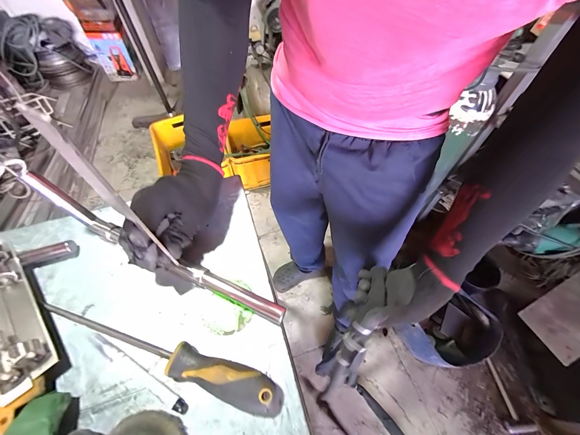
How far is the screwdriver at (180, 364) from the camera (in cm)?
26.1
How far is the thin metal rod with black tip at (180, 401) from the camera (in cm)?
25.7
